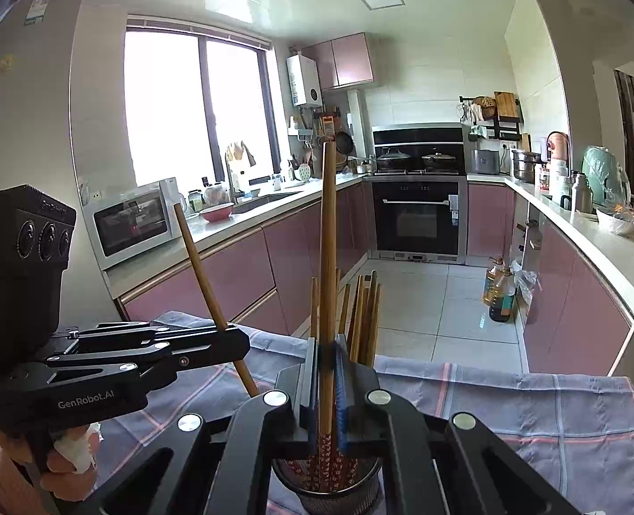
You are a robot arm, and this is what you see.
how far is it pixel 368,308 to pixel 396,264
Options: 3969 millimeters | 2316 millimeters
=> 2316 millimeters
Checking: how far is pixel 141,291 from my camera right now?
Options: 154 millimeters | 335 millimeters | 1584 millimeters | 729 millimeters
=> 729 millimeters
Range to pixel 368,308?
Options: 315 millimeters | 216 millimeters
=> 216 millimeters
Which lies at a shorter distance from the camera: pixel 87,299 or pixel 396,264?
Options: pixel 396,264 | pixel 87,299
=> pixel 87,299
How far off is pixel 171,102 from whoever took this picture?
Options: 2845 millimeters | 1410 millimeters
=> 1410 millimeters
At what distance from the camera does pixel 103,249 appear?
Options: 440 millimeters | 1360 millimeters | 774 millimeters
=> 774 millimeters
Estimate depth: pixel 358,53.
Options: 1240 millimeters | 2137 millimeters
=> 2137 millimeters
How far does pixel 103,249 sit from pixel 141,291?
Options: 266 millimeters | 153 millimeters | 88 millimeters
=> 266 millimeters
